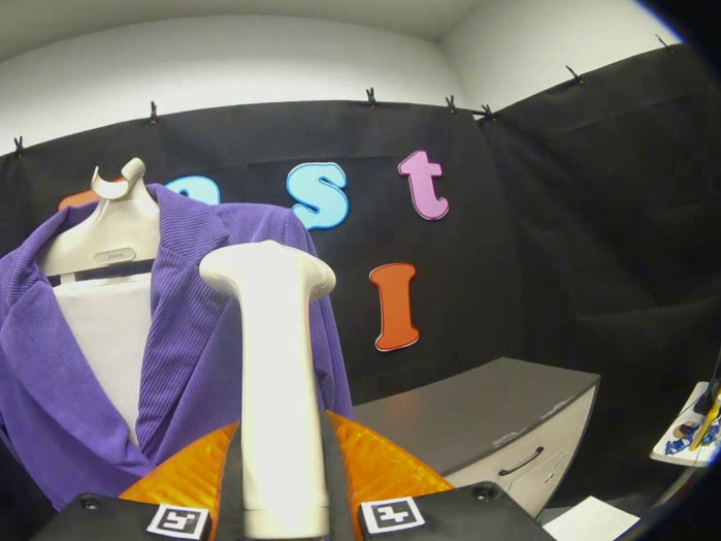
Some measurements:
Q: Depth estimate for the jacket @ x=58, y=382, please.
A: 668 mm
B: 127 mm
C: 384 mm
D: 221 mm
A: D: 221 mm
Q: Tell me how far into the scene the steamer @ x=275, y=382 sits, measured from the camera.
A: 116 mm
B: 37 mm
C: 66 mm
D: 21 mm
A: A: 116 mm
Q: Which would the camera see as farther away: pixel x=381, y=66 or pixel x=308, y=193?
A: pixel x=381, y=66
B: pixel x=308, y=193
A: A: pixel x=381, y=66
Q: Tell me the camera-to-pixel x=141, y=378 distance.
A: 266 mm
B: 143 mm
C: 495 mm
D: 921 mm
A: A: 266 mm
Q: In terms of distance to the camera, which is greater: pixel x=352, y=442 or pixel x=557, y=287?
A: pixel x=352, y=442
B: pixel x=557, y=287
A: B: pixel x=557, y=287
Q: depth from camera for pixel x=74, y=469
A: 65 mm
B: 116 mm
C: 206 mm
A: C: 206 mm
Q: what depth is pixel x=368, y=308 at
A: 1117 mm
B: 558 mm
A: A: 1117 mm
